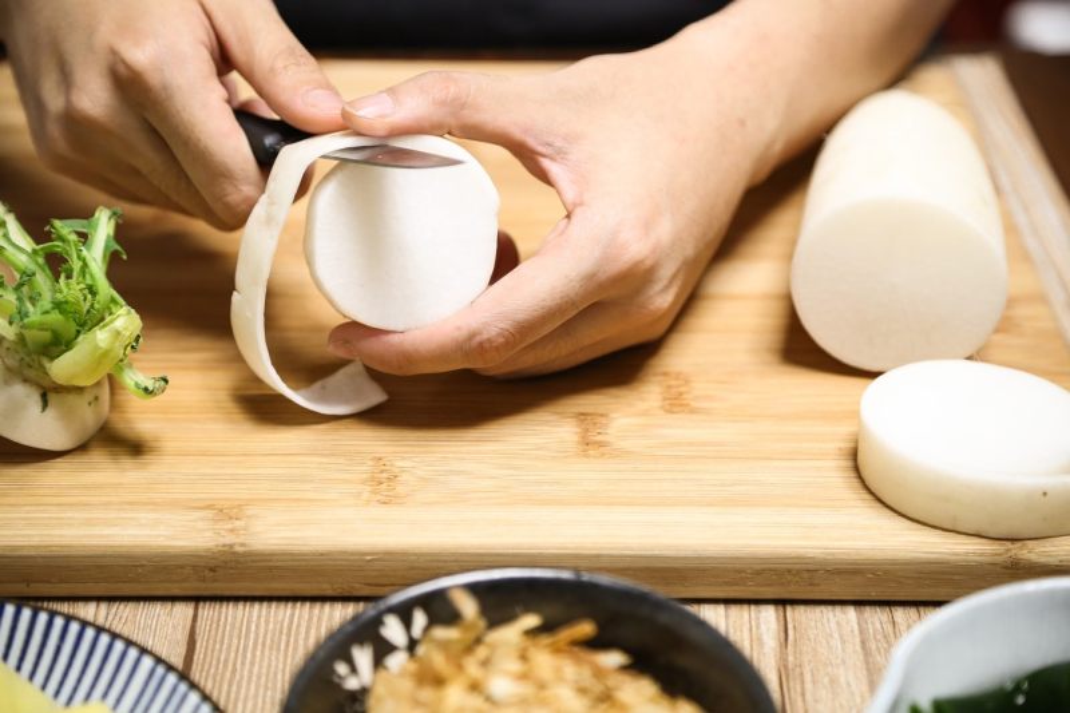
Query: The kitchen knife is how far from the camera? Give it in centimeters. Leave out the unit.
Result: 63.4
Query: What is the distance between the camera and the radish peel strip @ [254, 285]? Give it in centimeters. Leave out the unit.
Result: 64.7
